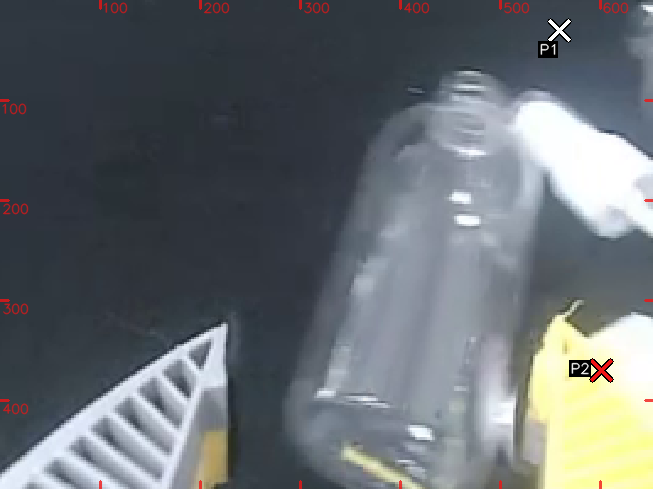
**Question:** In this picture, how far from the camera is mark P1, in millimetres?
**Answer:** ~338 millimetres

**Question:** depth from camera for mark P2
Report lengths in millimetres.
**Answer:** ~123 millimetres

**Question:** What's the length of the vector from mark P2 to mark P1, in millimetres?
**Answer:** ~239 millimetres

